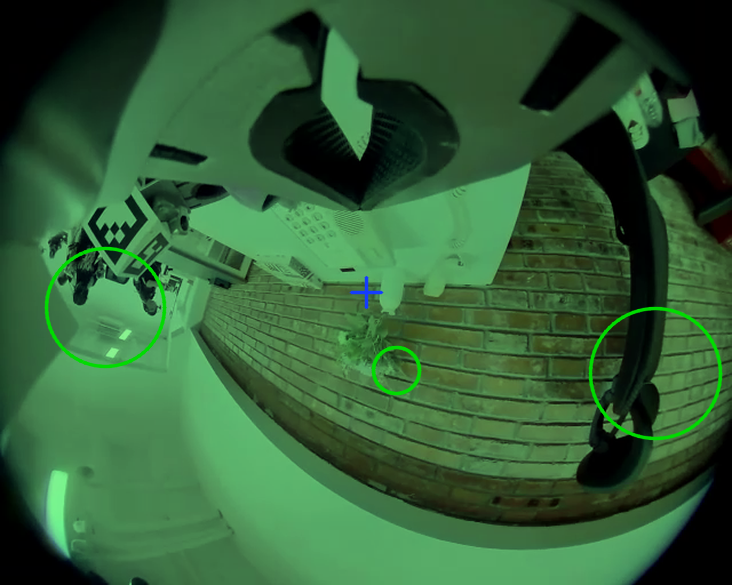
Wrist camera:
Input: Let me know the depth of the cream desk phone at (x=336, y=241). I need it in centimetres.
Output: 28.7 cm
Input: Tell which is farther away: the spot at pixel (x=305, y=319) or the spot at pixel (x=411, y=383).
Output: The spot at pixel (x=305, y=319)
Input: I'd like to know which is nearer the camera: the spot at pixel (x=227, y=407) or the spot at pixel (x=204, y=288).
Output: The spot at pixel (x=227, y=407)
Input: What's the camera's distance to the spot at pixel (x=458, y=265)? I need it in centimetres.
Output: 30.5 cm
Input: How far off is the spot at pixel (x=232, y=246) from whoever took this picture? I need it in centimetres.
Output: 52.8 cm
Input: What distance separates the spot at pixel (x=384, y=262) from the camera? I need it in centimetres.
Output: 30.6 cm
